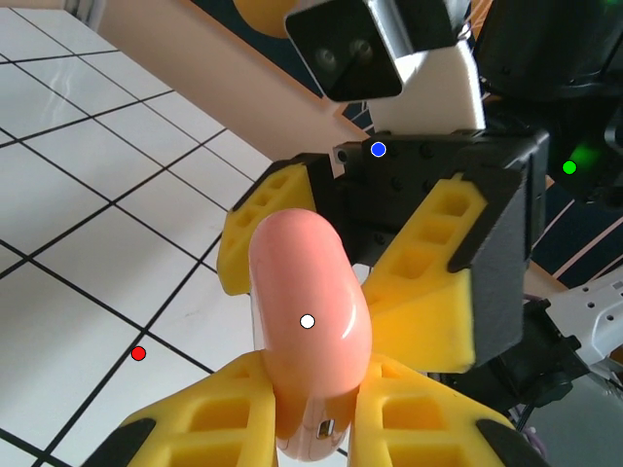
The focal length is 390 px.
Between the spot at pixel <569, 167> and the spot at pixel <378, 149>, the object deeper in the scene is the spot at pixel <569, 167>.
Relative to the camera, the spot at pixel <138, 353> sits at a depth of 28.2 cm.
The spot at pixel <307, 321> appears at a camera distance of 6.8 cm.
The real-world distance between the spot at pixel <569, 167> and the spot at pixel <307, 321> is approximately 21.0 cm.
